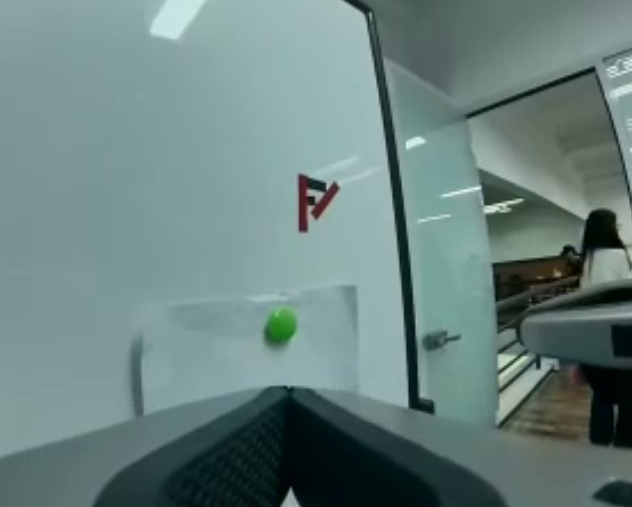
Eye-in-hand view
If you measured from the camera, would the spot at (135, 3) or the spot at (375, 437) be closer?
Answer: The spot at (375, 437)
Which is farther out, the spot at (514, 188) or the spot at (386, 382)?
Answer: The spot at (514, 188)
How far is the spot at (436, 67) from where the picture was taken in m?
Answer: 2.33 metres
What distance separates the spot at (418, 33) from the camera in m?
Answer: 2.40 metres
How far away from the viewer does the spot at (484, 119) sit in m?
Answer: 2.32 metres
